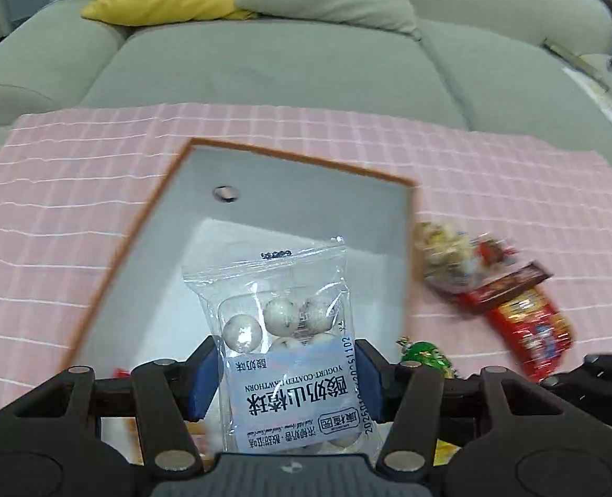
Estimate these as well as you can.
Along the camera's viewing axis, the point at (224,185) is 0.390 m out.
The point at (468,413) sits 0.087 m from the camera.
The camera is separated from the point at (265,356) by 0.141 m.
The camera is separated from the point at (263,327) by 0.147 m.
